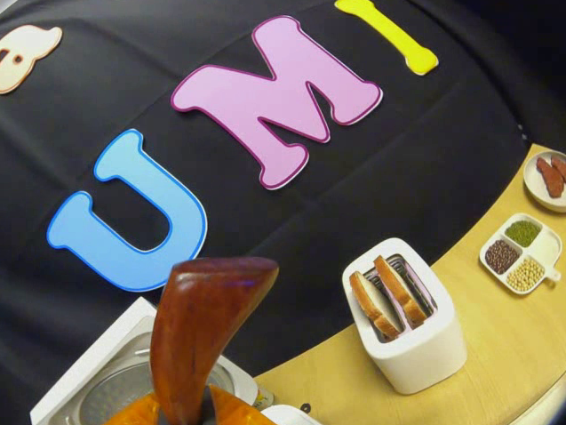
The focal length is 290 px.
Query: I need the depth offset of pixel (x=9, y=244) relative to pixel (x=157, y=337), please.
Result: 36.8 cm.
Query: I need the depth offset of pixel (x=138, y=181) relative to the wooden spoon at pixel (x=200, y=334), please.
Result: 42.6 cm.
Query: I need the depth offset of pixel (x=149, y=111) relative to pixel (x=188, y=330), please.
Result: 41.0 cm.
Query: I need the depth offset of pixel (x=291, y=119) relative to pixel (x=164, y=391), please.
Result: 45.1 cm.
Query: Find the real distance, not the image one, between pixel (x=9, y=244) and the wooden spoon at pixel (x=200, y=334).
Result: 72.0 cm.
Query: Q: distance between pixel (x=164, y=391) and pixel (x=138, y=181)?
Result: 51.3 cm.
Query: Tell me how far it is between pixel (x=291, y=119) and pixel (x=149, y=111).
Result: 27.3 cm.
